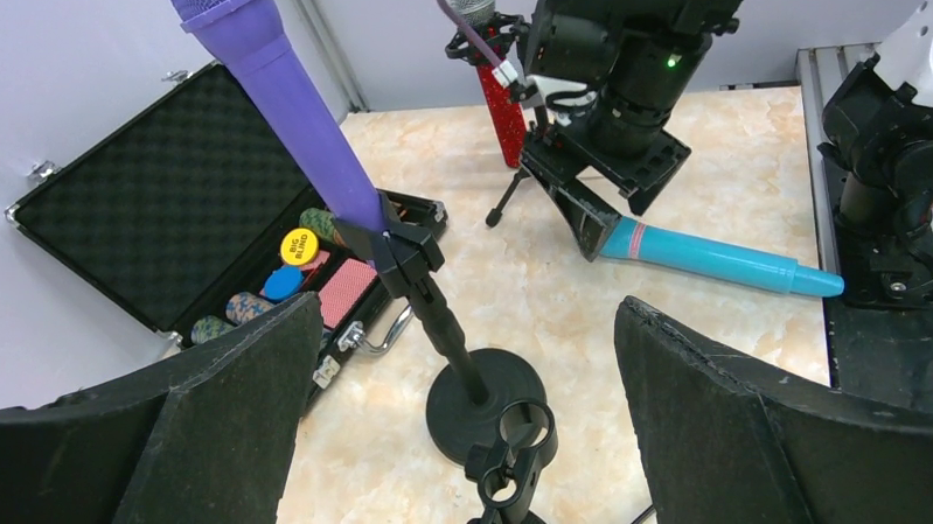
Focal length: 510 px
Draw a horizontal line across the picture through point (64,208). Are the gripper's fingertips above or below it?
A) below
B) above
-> A
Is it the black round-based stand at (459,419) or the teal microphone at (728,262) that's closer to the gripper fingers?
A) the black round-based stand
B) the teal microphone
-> A
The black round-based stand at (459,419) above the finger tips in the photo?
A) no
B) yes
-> A
